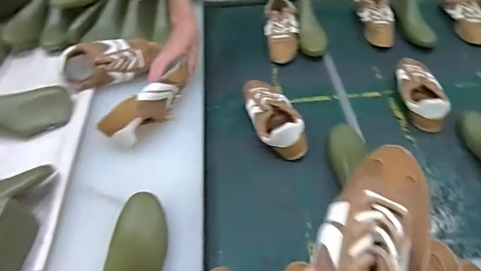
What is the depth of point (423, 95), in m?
0.843
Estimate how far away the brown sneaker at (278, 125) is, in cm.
81.3
